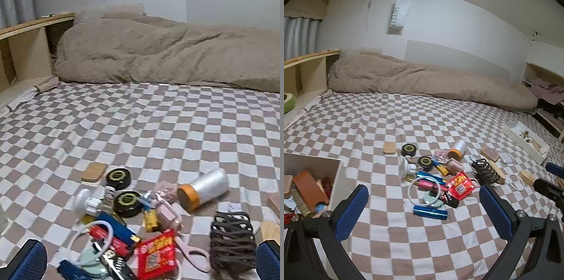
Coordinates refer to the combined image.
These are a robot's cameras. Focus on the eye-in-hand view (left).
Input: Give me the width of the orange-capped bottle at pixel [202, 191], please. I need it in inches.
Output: Approximately 1.6 inches.
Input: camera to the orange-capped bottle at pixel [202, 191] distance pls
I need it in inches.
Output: Approximately 15.2 inches.
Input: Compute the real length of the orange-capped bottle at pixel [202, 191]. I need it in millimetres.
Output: Approximately 94 millimetres.
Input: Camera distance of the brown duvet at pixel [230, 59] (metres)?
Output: Approximately 0.812 metres.
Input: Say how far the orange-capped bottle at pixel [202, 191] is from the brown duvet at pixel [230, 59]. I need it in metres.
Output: Approximately 0.648 metres.
